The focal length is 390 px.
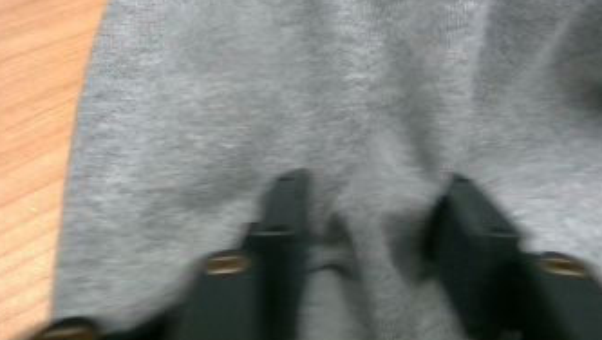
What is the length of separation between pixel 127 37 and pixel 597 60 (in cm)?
13.9

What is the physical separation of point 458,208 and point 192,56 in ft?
0.28

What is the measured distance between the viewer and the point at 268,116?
110 millimetres

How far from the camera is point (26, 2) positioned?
17.2 centimetres

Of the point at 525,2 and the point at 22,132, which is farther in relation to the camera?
the point at 22,132

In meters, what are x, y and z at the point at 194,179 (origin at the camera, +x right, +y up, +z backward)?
(-0.026, -0.003, -0.099)

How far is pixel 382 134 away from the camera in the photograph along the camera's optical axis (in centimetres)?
10.7

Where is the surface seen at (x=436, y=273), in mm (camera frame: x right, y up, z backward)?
(31, -23, -85)

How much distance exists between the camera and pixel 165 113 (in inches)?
4.19

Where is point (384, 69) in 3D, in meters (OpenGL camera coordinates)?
(0.025, 0.029, -0.114)

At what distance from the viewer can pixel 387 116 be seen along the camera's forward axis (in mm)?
110

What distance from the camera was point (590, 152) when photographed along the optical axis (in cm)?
10.3

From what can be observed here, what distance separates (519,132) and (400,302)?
2.46 inches

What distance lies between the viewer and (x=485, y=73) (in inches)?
4.55

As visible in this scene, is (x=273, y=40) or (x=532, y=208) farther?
(x=273, y=40)

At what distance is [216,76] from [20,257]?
0.241 feet

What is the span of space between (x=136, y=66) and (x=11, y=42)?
0.08 m

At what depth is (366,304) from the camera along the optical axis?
0.275 ft

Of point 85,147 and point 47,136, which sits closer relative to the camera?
point 85,147

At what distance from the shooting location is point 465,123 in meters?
0.10
